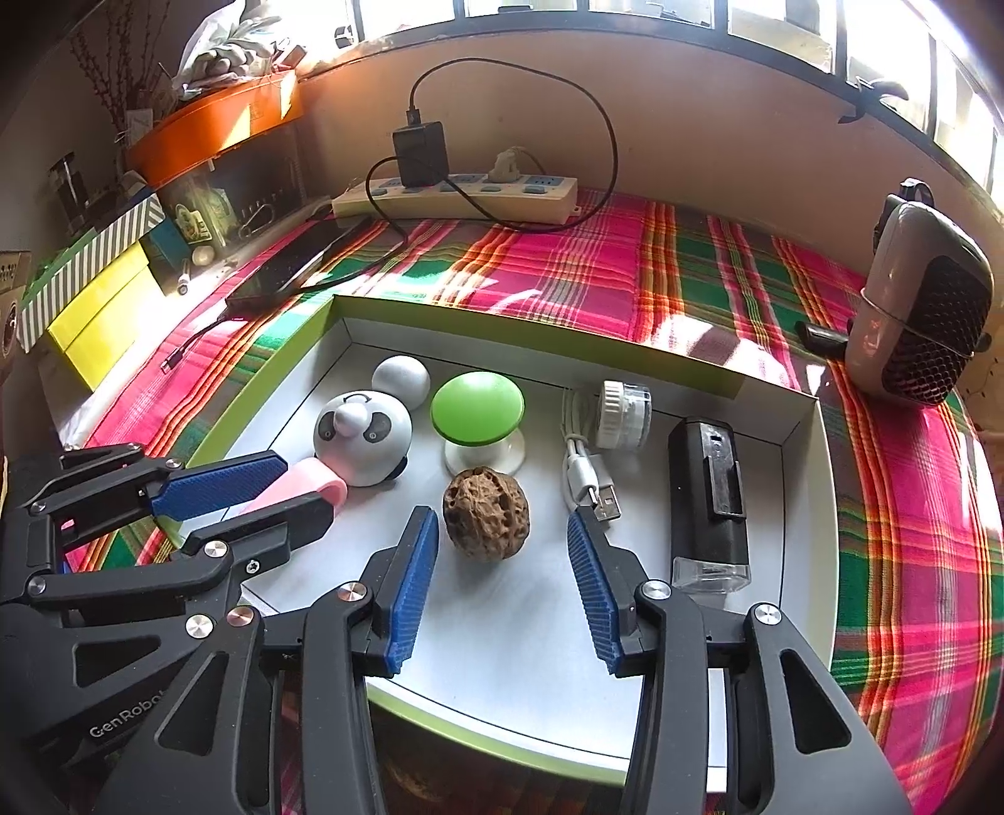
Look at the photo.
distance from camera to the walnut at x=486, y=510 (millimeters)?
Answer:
~116 mm
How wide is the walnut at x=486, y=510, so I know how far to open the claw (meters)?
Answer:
~0.027 m
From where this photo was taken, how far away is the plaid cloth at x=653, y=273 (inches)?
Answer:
~9.8 in
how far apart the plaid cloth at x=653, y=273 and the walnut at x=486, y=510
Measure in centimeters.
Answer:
~22.0 cm
